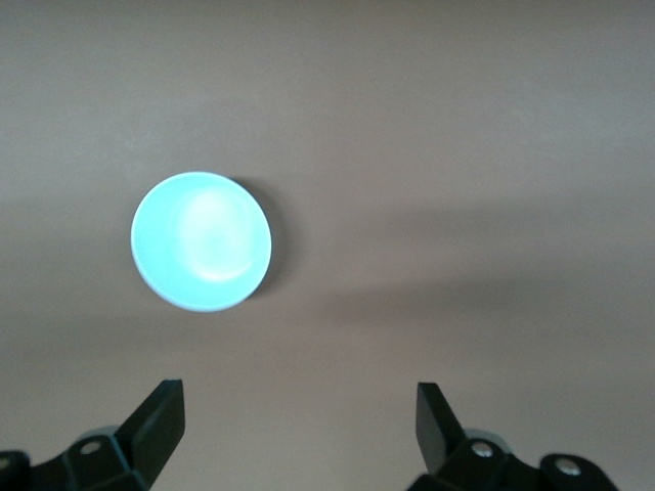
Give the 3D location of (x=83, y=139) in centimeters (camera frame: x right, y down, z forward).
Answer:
(-23.0, -10.0, 36.6)

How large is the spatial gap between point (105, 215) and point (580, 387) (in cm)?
51.1

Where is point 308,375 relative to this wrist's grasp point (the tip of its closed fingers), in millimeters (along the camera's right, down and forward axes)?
(-11, 73, 245)

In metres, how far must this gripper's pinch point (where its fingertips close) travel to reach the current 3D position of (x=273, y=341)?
0.24

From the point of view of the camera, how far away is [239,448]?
42.3 cm

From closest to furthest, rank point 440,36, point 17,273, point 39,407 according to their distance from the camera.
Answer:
point 440,36, point 17,273, point 39,407

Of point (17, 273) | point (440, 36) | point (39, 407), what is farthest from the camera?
point (39, 407)

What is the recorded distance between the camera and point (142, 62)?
35.4 centimetres

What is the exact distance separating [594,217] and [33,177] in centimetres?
53.8

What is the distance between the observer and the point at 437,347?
403mm

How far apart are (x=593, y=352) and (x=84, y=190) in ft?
1.74

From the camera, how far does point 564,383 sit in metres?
0.41

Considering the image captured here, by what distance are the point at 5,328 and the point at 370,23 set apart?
0.47 m

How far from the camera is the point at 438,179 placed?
373 millimetres

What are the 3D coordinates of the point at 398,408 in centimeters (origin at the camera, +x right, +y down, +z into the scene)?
(7.2, 17.0, 41.5)

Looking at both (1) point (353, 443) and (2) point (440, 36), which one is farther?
(1) point (353, 443)

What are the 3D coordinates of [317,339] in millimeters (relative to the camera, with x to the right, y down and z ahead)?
(-13, 93, 401)

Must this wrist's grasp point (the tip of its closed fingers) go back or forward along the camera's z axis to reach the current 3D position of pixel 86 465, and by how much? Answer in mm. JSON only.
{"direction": "back", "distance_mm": 66}

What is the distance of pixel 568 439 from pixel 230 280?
0.39 m

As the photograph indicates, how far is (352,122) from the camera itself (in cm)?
36.4

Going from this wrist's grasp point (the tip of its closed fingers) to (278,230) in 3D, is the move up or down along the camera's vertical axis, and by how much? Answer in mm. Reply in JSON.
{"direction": "up", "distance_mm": 76}

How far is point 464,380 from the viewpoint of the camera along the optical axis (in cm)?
40.9

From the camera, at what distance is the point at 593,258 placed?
386mm

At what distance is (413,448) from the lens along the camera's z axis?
1.388ft

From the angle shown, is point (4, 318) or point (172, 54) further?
point (4, 318)

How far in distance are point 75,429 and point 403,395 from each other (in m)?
0.35
